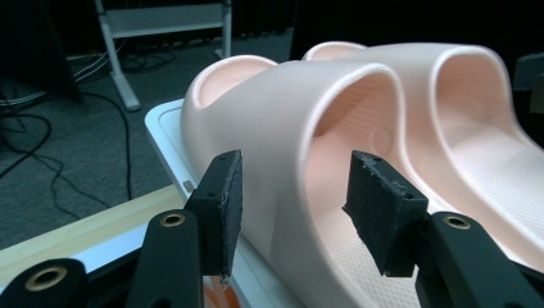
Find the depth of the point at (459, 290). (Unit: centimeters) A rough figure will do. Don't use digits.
five centimetres
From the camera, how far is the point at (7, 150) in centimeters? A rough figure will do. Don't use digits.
one hundred twenty-three centimetres
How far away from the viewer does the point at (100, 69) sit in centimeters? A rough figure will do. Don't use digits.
one hundred seventy-seven centimetres
